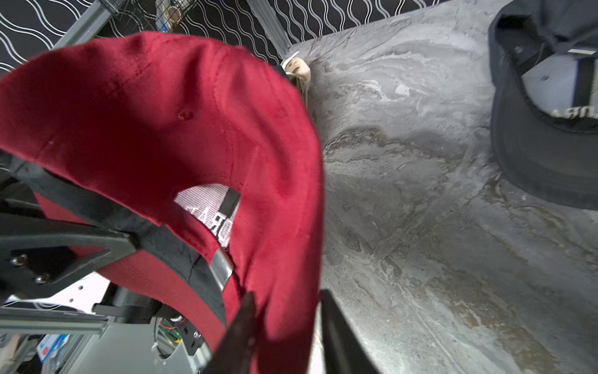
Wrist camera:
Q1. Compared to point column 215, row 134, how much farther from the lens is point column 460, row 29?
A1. 24.5 cm

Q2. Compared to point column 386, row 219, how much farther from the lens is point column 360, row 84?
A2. 15.8 cm

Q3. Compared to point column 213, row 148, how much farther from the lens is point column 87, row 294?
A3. 18.8 cm

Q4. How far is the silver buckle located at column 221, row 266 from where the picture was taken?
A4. 13.0 cm

